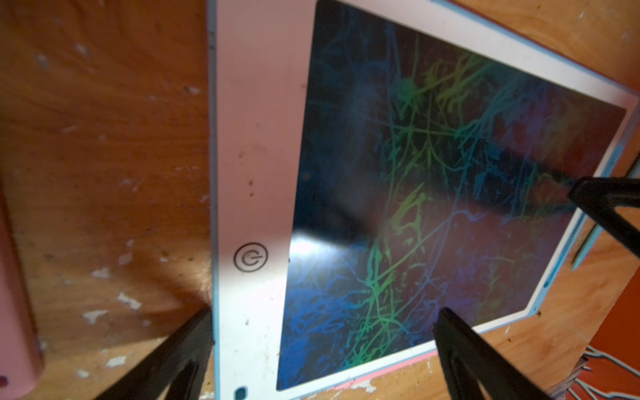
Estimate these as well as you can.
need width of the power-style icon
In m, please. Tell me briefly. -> It's about 0.013m across.
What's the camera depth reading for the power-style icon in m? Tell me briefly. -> Maybe 0.089m.
